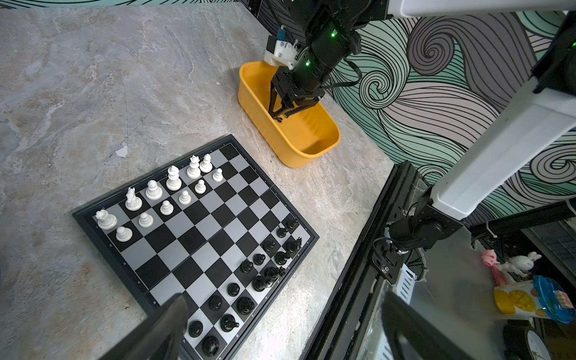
Rotate the picture 90 degrees clockwise: which edge, bottom or top, is the white pawn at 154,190 now closer to?

top

If a grasp were aimed at the exact centre of this view, on which side of the gripper would the board at 184,255 be, left or right?

left

If a tool sits on the right side of the white pawn in the camera's view and pushes it sideways, will the white pawn move away from the gripper?

yes

If the camera wanted to lean toward the board at 184,255, which way would it lean, left or right?

left

